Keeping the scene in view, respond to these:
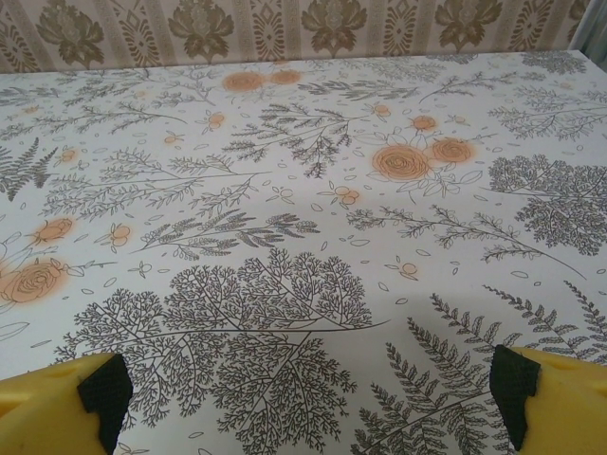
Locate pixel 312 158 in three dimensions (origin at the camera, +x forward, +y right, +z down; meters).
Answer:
(0.272, 0.005, -0.050)

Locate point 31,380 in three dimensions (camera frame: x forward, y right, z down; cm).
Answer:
(7.5, -5.6, 3.1)

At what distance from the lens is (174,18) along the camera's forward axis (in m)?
0.385

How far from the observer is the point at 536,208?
0.232 metres

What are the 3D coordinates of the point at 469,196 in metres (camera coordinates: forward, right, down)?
(0.241, 0.106, -0.020)

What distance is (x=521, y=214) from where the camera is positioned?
229 mm

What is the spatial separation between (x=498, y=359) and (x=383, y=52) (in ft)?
1.312

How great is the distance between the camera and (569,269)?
20.1cm

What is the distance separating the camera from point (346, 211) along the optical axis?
0.235 meters

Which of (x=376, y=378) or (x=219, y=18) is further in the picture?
(x=219, y=18)

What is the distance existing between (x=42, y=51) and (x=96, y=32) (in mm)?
70

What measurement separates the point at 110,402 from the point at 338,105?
285 millimetres

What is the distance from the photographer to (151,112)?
323 millimetres

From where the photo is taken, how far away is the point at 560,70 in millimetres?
348

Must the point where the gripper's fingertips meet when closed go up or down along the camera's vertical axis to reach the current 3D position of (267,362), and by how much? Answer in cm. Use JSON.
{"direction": "down", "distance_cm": 2.8}

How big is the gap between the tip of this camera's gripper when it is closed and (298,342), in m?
0.088

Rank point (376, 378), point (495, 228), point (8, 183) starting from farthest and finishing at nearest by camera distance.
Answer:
point (8, 183), point (495, 228), point (376, 378)

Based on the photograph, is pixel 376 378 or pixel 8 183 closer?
pixel 376 378

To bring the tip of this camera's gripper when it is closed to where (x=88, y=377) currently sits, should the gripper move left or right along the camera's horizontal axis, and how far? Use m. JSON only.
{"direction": "left", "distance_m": 0.047}

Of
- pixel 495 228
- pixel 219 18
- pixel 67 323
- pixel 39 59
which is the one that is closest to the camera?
pixel 67 323

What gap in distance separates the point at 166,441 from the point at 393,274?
0.437 ft

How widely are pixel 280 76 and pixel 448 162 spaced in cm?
18.6

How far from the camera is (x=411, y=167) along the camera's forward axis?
0.263m

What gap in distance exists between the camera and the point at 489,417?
154mm

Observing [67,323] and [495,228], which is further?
[495,228]

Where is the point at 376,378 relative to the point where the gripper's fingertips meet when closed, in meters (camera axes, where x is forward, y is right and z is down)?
(0.073, 0.030, 0.033)

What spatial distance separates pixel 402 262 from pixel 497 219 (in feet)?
0.233
